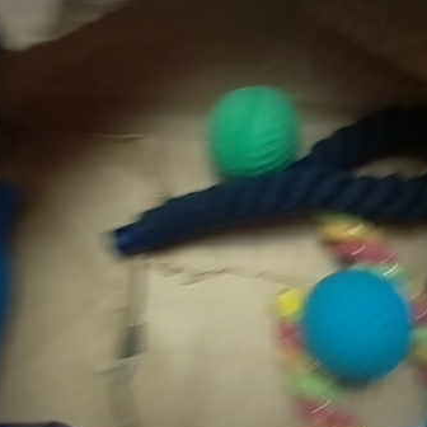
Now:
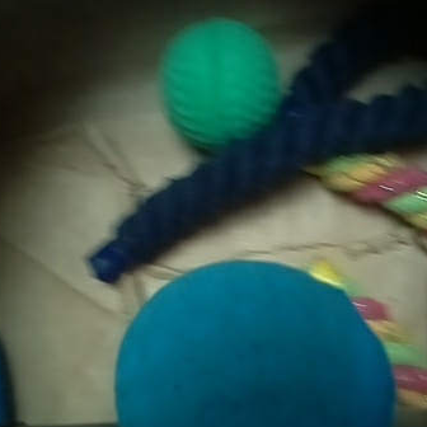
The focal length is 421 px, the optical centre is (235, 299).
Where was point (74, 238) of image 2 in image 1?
[102, 218]
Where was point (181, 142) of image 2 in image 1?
[210, 169]
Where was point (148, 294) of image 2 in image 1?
[138, 280]
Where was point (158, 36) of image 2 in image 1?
[219, 86]
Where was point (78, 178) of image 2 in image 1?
[122, 174]
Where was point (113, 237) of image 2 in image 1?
[134, 221]
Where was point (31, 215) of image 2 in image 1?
[75, 191]
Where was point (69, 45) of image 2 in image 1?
[149, 73]
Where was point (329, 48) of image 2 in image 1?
[344, 131]
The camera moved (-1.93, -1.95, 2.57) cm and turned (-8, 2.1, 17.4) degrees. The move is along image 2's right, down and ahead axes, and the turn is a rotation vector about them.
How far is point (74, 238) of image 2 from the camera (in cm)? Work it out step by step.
Same point in image 1: (102, 218)
Lens distortion: small
Without the rotation = (102, 218) rotated by (8, -2.1, -17.4) degrees = (52, 203)
Parallax in y = 203 - 238 = -35 px
Pixels from centre = 203 - 299 = -96 px
Depth = (focal length · move down - pixels from centre · move ahead) / parallax = (421 · (-1.95) - (-96) · 2.57) / (-35) = (-820.95 - (-246.72)) / (-35) = -574.23 / (-35) = 16.4 cm
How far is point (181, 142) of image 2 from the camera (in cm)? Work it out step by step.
Same point in image 1: (210, 169)
Lens distortion: small
Without the rotation = (210, 169) rotated by (8, -2.1, -17.4) degrees = (144, 118)
Parallax in x = 144 - 181 = -37 px
Pixels from centre = 144 - 235 = -91 px
Depth = (focal length · move right - pixels from centre · move ahead) / parallax = (421 · (-1.93) - (-91) · 2.57) / (-37) = (-812.53 - (-233.87)) / (-37) = -578.66 / (-37) = 15.6 cm
